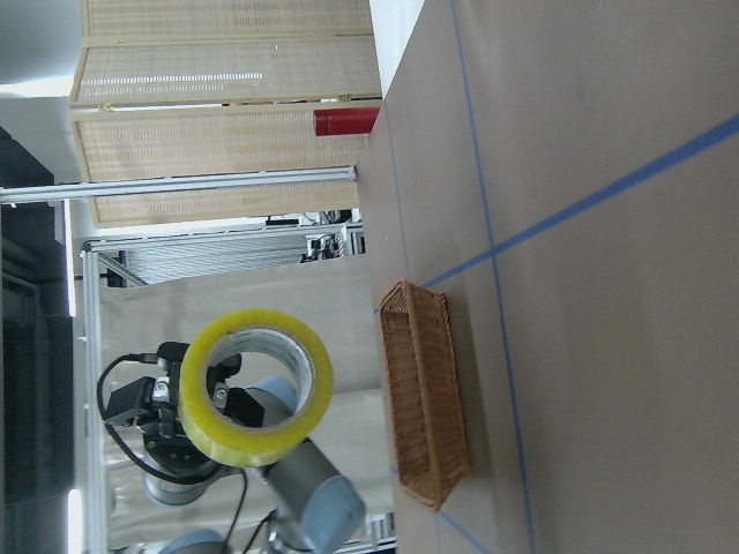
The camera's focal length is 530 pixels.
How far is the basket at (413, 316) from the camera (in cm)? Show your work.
Real size: about 32.2 cm
Opposite edges: (411, 284), (439, 508)
Size in pixels = sqrt((439 - 411)^2 + (508 - 284)^2) = 226 px
Distance from the camera = focal length * real size / size in pixels = 530 * 32.2 / 226 = 75.5 cm
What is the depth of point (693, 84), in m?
0.333
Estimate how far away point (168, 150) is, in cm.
180.5
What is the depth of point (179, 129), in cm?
178.7
